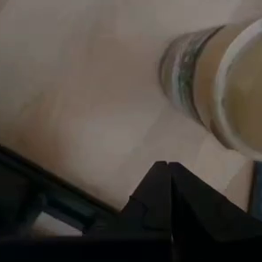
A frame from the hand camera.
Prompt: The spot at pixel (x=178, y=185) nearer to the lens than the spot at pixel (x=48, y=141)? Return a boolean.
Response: True

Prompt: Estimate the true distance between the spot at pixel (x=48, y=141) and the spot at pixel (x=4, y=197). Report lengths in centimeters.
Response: 5.7

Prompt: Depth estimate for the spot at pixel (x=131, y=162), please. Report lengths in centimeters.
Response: 22.5

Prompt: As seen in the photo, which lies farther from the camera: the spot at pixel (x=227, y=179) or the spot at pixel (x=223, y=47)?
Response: spot at pixel (x=227, y=179)

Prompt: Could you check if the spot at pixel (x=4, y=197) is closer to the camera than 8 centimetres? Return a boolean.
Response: False

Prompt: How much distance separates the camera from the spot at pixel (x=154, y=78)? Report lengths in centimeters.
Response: 20.8

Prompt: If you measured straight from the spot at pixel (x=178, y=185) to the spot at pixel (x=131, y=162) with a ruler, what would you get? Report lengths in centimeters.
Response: 14.3

